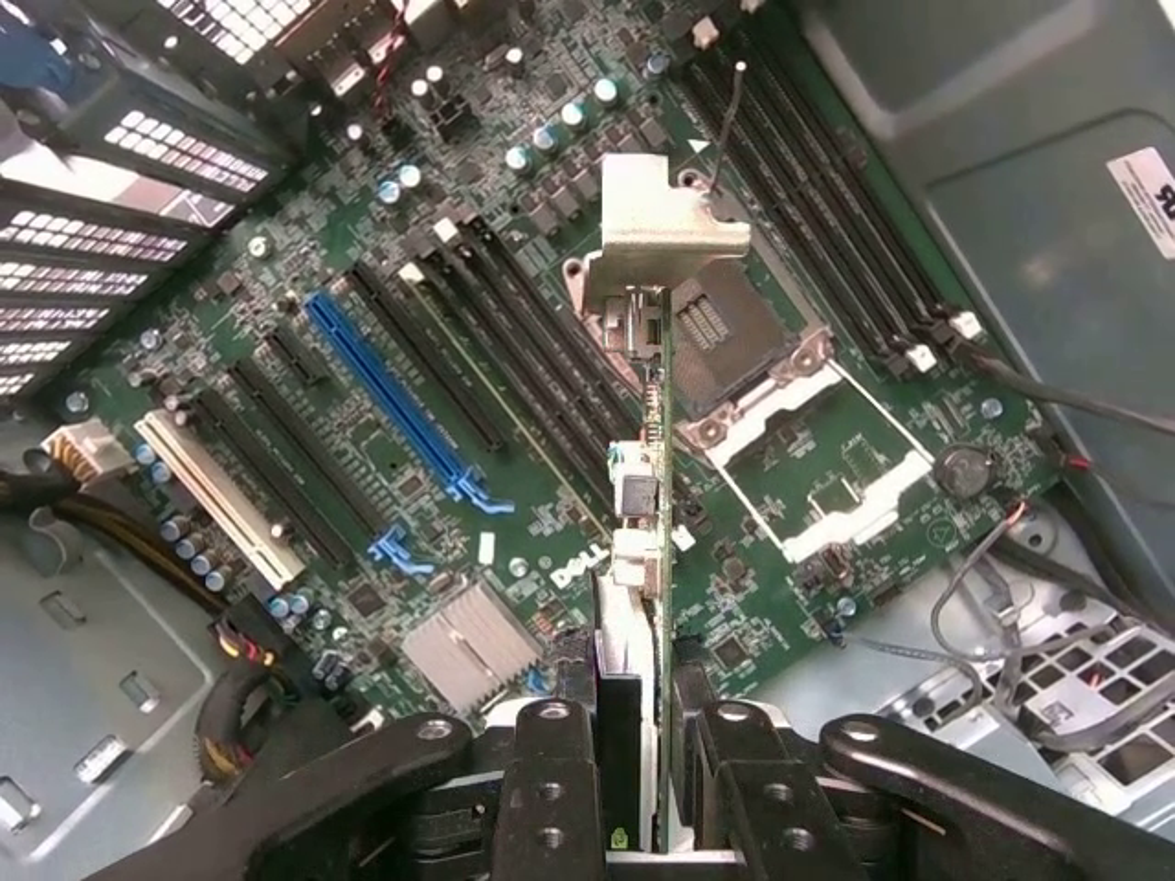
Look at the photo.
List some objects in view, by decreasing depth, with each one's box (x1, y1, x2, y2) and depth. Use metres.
- green computer motherboard: [68, 0, 1056, 714], 0.280 m
- black cable bundle: [957, 343, 1175, 437], 0.266 m
- gray metal computer case: [800, 0, 1175, 626], 0.208 m

